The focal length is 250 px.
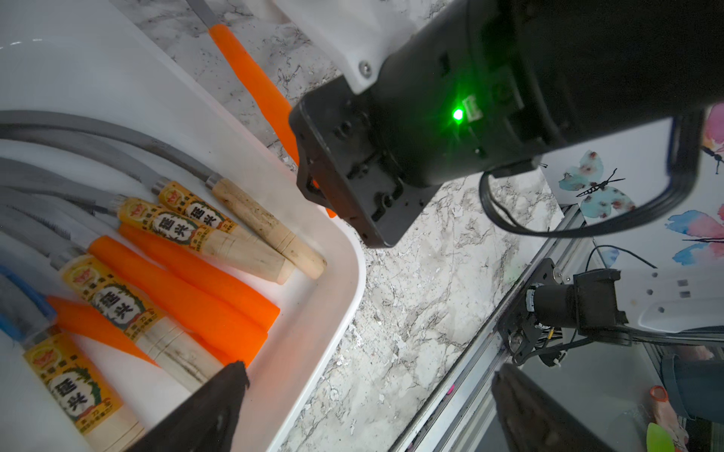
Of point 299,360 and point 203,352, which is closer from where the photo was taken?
point 203,352

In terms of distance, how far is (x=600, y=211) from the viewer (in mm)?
579

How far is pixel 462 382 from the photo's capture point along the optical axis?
0.346 m

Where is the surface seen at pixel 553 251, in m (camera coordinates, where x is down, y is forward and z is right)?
(0.041, 0.514, 0.384)

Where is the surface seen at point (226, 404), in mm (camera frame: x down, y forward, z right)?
(53, 82, -45)

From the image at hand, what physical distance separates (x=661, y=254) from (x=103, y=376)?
0.894 metres

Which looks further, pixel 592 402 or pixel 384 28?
pixel 592 402

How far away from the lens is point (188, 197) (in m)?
0.223

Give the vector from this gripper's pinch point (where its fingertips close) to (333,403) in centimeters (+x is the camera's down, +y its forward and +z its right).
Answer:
(12.2, 17.1, -3.3)

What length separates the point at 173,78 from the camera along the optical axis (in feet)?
0.620

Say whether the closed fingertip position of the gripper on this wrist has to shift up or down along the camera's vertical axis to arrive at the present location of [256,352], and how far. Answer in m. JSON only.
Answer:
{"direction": "down", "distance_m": 0.050}

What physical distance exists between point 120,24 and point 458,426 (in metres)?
0.498

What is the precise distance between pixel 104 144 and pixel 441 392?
16.87 inches

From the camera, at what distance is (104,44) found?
204 millimetres

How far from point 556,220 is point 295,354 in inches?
23.47

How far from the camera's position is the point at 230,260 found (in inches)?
8.27

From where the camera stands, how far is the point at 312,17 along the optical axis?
92 mm

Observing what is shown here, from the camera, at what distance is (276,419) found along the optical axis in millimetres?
188

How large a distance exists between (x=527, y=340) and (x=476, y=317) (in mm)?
100

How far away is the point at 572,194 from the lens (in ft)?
2.006

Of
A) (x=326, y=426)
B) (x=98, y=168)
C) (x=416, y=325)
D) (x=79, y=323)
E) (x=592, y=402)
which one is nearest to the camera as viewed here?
(x=79, y=323)

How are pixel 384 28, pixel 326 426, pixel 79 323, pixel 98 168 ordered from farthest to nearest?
pixel 326 426 → pixel 98 168 → pixel 79 323 → pixel 384 28

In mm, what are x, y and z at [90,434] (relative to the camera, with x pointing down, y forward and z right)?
(127, 168, -183)

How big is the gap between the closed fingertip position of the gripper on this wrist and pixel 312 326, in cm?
15.9

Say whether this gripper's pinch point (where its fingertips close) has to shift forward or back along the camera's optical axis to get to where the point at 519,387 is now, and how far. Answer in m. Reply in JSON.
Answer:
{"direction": "back", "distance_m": 0.024}

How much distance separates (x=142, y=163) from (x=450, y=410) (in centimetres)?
42.4
